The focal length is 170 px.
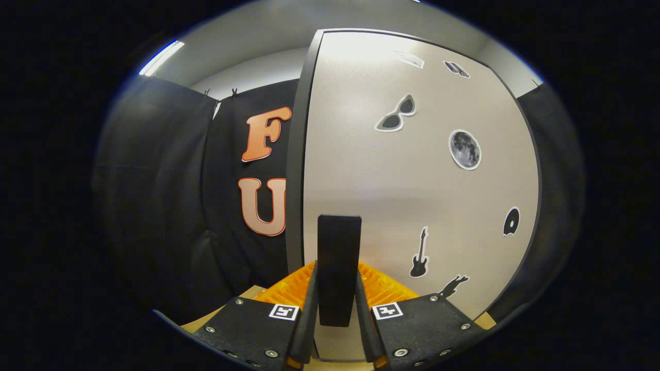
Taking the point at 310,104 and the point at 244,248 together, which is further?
the point at 244,248

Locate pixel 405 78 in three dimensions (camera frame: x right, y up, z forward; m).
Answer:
(0.071, 0.132, 0.120)

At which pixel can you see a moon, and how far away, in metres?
(464, 149), 0.116 metres

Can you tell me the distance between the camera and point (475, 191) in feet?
0.37

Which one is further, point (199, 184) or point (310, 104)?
point (199, 184)

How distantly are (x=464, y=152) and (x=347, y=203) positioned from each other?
0.394ft

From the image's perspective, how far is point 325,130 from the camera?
135 mm

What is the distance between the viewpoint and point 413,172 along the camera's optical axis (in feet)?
0.41

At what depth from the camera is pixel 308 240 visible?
13.7 centimetres

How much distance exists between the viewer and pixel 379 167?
0.419 ft

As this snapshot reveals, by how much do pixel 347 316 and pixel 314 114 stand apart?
20.2 centimetres

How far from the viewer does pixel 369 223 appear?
0.13 meters

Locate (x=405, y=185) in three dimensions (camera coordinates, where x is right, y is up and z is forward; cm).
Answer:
(5.5, 0.6, 12.4)

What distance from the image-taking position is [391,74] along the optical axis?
0.407 feet

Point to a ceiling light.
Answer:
[161, 57]

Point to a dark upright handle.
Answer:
[339,268]

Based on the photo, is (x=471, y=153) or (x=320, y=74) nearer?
(x=471, y=153)

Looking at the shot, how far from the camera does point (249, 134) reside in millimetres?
726

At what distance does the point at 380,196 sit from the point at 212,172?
0.98 metres

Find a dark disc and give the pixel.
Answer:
[510, 221]

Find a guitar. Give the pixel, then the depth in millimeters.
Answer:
[420, 255], 119 millimeters

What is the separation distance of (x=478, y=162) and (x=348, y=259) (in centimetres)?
15.1

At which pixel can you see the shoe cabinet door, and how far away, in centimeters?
(412, 175), 12.3 centimeters
